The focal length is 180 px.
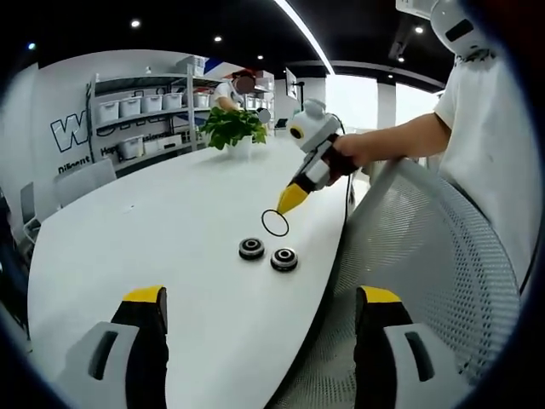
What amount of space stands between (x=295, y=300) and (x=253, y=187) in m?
0.414

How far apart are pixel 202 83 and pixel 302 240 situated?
127.00 inches

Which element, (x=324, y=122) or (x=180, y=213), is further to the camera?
(x=180, y=213)

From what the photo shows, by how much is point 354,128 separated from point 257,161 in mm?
5076

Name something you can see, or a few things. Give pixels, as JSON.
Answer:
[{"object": "rubber ring", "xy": [274, 223]}]

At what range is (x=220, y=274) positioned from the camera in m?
0.261

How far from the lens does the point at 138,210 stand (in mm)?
455

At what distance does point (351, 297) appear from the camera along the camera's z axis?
20.7 centimetres

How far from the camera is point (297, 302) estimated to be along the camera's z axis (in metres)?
0.216

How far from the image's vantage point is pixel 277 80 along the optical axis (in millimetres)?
4987

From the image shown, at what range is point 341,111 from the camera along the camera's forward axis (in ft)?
15.157

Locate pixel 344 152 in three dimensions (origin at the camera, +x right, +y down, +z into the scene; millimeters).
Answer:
(123, -89, 265)

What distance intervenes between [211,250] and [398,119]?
5.906m

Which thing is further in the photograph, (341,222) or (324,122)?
(341,222)

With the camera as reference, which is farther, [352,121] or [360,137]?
[352,121]

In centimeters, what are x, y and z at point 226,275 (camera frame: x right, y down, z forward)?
(-6.6, 10.6, 26.1)

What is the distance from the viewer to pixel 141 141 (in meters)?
1.809

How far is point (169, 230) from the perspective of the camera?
14.37 inches
